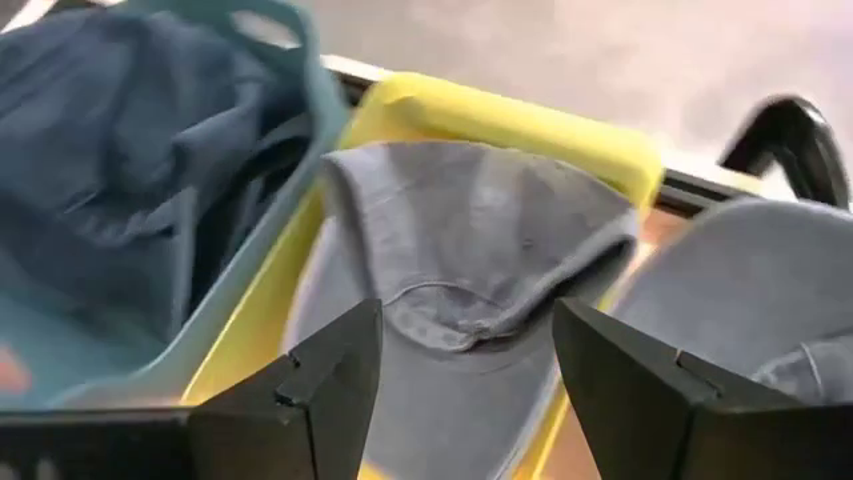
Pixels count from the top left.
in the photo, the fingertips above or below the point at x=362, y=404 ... above
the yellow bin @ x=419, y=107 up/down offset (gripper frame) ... up by 37 millimetres
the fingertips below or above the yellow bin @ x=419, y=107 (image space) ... below
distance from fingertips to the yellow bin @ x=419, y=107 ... 229 millimetres
